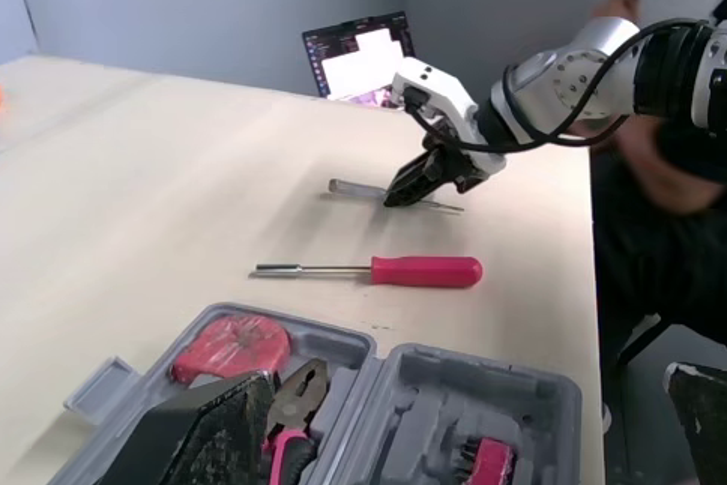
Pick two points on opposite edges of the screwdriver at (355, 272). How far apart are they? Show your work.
Physical span ~ 17.9 cm
Opposite edges: (251, 272), (482, 272)
Apparent span = 482 - 251 = 231 px
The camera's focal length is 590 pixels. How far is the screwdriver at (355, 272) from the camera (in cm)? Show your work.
Distance from the camera = focal length * physical span / apparent span = 590 * 17.9 / 231 = 45.7 cm
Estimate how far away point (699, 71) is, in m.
0.359
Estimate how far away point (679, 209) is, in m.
0.837
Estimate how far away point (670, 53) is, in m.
0.367
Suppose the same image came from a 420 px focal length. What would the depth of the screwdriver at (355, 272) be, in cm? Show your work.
Distance from the camera = focal length * physical span / apparent span = 420 * 17.9 / 231 = 32.5 cm
